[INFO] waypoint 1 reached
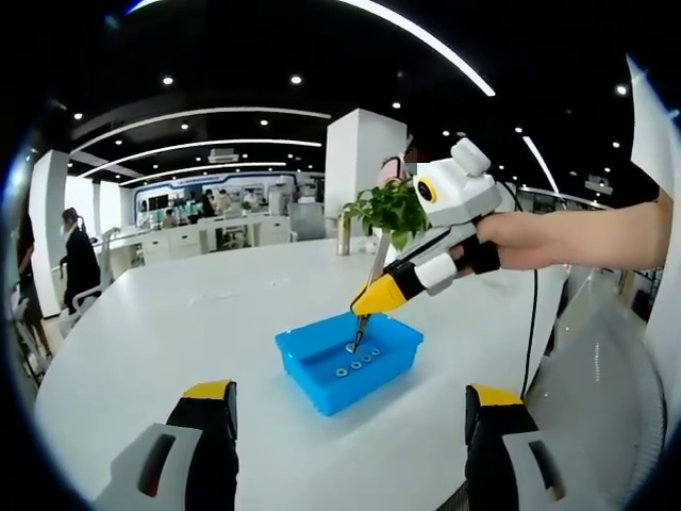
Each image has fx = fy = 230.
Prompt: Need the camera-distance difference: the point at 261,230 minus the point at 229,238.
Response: -1.48 m

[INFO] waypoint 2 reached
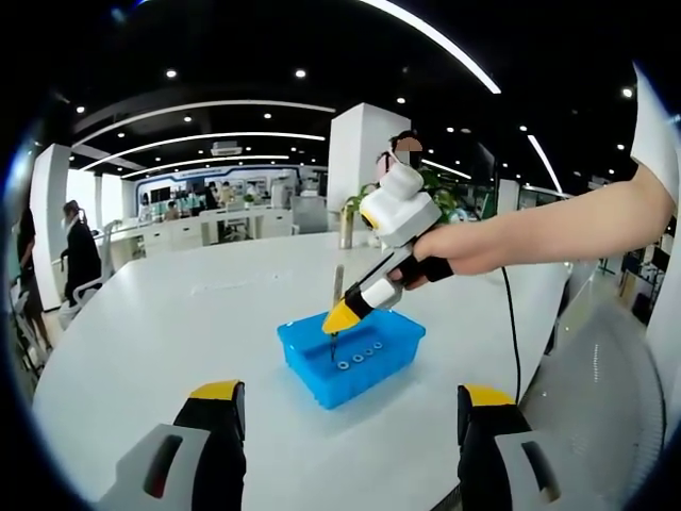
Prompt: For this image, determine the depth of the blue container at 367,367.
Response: 0.23 m

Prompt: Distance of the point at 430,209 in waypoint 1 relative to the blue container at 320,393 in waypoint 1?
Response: 0.22 m

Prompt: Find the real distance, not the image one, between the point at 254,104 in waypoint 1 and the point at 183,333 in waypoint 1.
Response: 3.61 m

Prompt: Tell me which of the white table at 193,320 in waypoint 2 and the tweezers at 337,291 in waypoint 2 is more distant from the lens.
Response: The white table

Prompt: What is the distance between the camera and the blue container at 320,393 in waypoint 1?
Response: 0.20 m

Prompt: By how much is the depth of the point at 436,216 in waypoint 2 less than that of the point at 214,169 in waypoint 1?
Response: 3.96 m

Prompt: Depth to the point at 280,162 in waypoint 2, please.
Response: 4.63 m

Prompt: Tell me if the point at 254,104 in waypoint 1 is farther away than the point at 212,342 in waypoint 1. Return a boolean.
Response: True

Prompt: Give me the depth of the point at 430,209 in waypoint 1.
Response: 0.23 m

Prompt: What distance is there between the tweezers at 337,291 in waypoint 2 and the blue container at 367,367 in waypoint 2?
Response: 0.09 m

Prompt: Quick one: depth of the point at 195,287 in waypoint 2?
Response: 0.50 m

